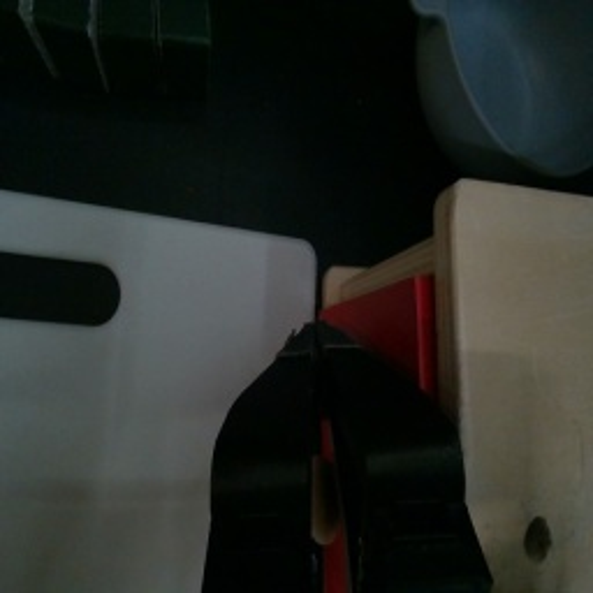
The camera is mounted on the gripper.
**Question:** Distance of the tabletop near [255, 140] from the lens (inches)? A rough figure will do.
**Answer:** ~8 inches

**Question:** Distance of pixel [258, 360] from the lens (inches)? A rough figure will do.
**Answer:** ~8 inches

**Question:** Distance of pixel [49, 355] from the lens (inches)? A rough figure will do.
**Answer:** ~7 inches

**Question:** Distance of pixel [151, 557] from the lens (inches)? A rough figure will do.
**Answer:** ~7 inches

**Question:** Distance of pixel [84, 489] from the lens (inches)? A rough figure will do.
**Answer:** ~7 inches

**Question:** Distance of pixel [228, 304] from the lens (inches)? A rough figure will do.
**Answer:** ~8 inches

